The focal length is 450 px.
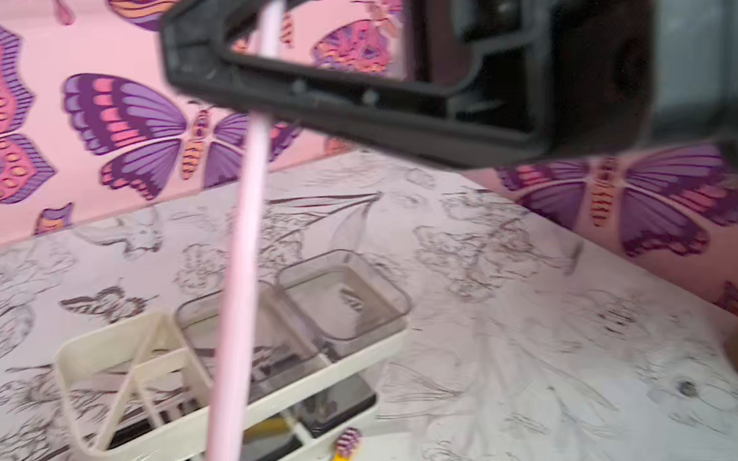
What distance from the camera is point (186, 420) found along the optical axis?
0.663 feet

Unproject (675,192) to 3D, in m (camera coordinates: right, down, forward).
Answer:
(0.351, -0.036, 0.678)

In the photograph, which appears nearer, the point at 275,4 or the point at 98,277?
the point at 275,4

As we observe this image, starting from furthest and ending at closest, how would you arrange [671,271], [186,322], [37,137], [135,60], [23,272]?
[671,271], [135,60], [37,137], [23,272], [186,322]

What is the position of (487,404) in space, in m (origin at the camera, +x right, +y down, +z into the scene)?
(0.096, 0.142, 0.417)

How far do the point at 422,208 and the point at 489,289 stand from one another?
0.554ft

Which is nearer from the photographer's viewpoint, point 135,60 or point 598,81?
point 598,81

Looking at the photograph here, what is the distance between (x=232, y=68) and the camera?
0.100 m

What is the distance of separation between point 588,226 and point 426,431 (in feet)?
1.539

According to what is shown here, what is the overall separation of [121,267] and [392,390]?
0.994 ft

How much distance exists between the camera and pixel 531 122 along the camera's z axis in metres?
0.095

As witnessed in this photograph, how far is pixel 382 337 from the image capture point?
1.002 ft

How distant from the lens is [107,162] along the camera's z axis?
509mm

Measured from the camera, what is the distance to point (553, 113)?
0.095m

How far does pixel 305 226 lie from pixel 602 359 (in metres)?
0.336

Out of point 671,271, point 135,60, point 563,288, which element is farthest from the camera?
point 671,271

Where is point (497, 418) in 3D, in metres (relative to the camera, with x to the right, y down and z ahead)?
(0.102, 0.149, 0.409)

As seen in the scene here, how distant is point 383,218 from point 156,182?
0.315 m

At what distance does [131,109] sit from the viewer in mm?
510

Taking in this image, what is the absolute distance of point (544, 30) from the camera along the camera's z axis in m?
0.093

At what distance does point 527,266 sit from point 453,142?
546 millimetres

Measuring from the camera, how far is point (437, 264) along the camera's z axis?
0.578 meters

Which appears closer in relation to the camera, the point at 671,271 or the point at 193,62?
the point at 193,62
